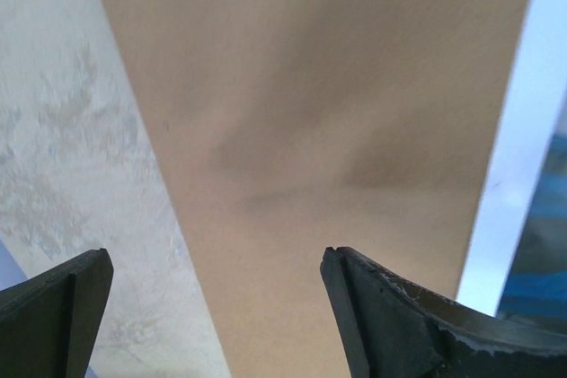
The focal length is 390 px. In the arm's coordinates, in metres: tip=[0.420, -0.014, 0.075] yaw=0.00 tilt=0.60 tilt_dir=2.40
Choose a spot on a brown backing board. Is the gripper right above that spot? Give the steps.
Brown backing board: pixel (317, 78)
Where the gripper would land: (273, 198)
Error right in the picture: about 0.017 m
Error up in the picture: about 0.060 m
Picture right, in the arm's axes = (cos(yaw), sin(yaw)) = (cos(0.00), sin(0.00)) = (1.000, 0.000)
Picture up, in the arm's axes = (-sin(yaw), cos(yaw)) = (0.000, 1.000)
Move = error right * picture right + error up * picture up = 0.017 * (1.000, 0.000) + 0.060 * (0.000, 1.000) = (0.017, 0.060) m
Goal = tip + move = (0.420, -0.014) + (0.017, 0.060) = (0.437, 0.046) m
Distance to move = sqrt(0.017^2 + 0.060^2) = 0.062 m
Lined up (within 0.02 m)? 0.062 >= 0.02, so no
